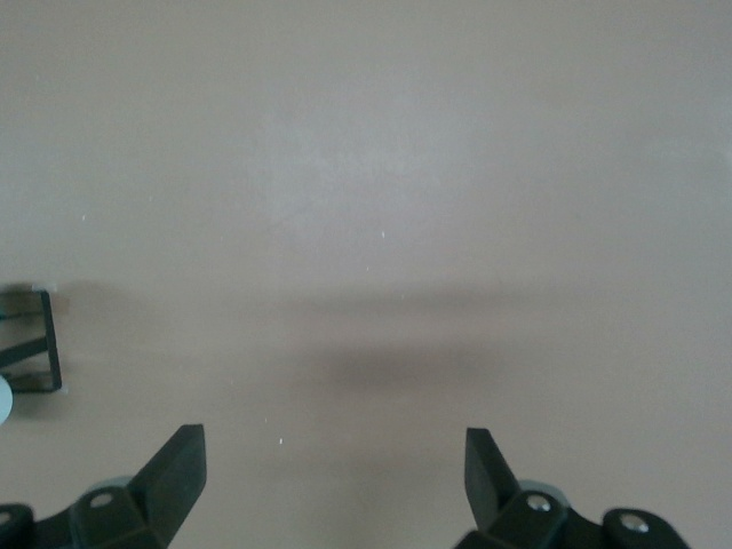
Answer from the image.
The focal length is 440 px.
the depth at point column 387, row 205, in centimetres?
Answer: I'd estimate 53.2 centimetres.
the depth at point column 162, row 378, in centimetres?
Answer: I'd estimate 56.8 centimetres.
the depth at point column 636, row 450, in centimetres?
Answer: I'd estimate 56.3 centimetres.
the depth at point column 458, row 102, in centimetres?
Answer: I'd estimate 51.5 centimetres.
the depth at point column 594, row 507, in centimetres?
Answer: I'd estimate 57.4 centimetres.
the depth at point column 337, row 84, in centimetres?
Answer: I'd estimate 51.6 centimetres.
